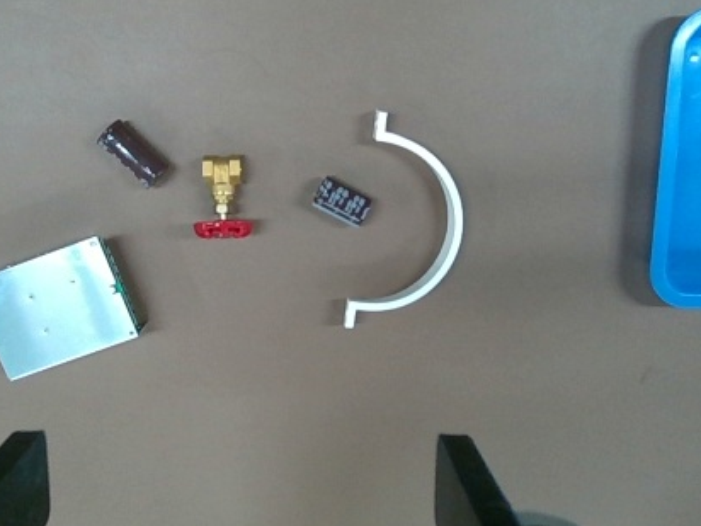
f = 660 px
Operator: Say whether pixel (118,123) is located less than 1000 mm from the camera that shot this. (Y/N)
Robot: Y
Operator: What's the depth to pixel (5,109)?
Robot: Roughly 562 mm.
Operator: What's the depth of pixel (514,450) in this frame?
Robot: 684 mm, roughly.
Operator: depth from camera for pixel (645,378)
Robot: It's 678 mm away.
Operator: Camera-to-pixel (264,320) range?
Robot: Estimated at 630 mm.
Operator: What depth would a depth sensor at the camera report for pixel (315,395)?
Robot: 652 mm, roughly.
